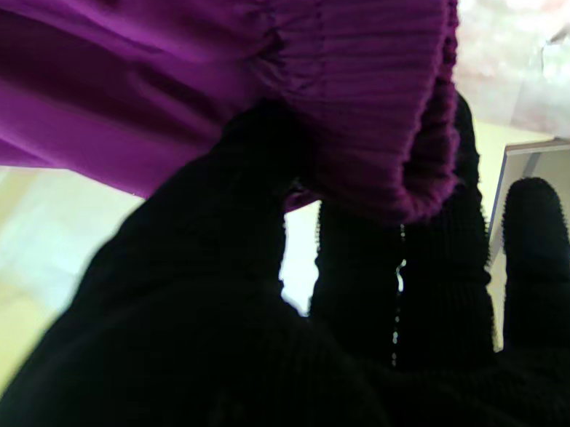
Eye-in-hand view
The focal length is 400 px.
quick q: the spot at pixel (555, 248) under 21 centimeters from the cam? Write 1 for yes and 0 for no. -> 1
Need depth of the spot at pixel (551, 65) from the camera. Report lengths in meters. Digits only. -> 0.249
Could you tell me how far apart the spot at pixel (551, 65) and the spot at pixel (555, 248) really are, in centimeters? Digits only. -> 20.5
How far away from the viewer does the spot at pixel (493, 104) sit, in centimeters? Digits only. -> 33.8
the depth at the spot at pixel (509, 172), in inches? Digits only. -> 16.5
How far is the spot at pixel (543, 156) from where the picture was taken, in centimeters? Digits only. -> 40.6
